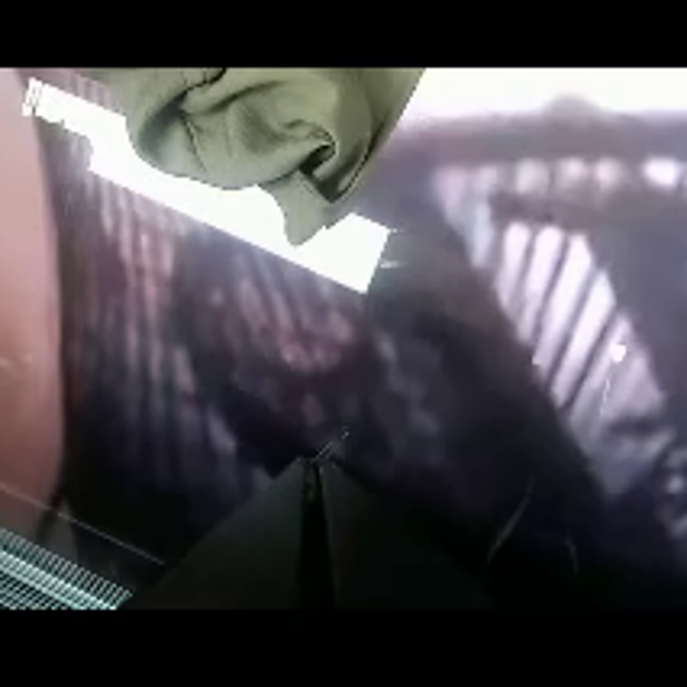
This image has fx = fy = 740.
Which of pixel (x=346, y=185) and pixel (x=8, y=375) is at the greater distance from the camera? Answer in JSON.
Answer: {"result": "pixel (x=8, y=375)"}
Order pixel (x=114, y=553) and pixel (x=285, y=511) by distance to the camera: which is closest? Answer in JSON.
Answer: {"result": "pixel (x=285, y=511)"}
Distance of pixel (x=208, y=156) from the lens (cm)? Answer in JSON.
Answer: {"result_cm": 29.6}
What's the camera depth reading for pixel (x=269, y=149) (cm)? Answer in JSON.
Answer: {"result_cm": 29.0}
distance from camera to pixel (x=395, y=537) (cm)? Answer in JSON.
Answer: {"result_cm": 12.4}
